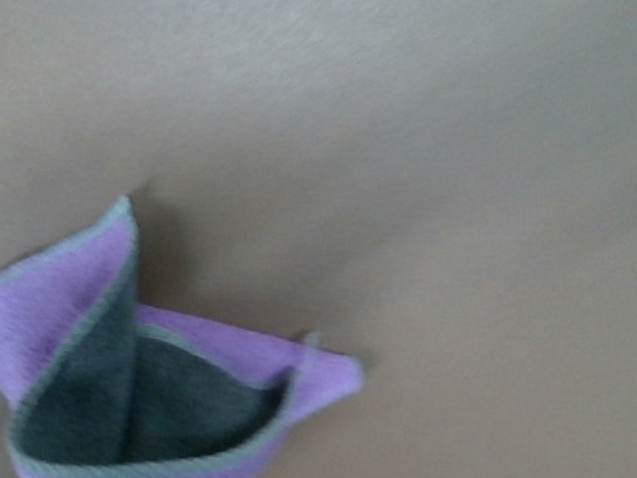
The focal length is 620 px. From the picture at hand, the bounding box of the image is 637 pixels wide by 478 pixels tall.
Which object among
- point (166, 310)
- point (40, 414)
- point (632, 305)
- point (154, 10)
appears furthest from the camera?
point (632, 305)

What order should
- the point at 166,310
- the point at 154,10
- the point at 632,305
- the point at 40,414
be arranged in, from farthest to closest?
the point at 632,305, the point at 166,310, the point at 154,10, the point at 40,414

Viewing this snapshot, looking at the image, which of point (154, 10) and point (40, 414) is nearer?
point (40, 414)

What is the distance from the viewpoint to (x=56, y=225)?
239 mm

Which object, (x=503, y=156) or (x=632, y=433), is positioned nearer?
(x=503, y=156)

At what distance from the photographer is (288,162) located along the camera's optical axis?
0.823ft

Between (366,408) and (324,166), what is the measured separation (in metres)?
0.11

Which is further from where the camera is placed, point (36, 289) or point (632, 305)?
point (632, 305)

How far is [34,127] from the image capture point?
0.23 metres

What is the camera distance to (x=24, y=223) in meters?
0.24

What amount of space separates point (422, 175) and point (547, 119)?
5.4cm

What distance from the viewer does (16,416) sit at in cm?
18.9

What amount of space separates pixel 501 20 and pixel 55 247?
0.20 m

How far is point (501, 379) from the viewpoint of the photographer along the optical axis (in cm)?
28.4

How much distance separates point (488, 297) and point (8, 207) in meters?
0.20

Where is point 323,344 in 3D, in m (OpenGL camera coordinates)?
(0.002, -0.046, -0.267)

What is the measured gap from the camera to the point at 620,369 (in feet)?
0.96

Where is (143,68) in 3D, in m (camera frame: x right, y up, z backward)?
(-0.066, 0.064, -0.236)

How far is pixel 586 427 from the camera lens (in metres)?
0.29

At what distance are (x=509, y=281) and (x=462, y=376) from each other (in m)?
0.05

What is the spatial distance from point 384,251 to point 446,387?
70mm

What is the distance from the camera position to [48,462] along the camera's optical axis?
18.7cm

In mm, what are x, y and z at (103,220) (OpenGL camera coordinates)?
(-86, 7, -242)
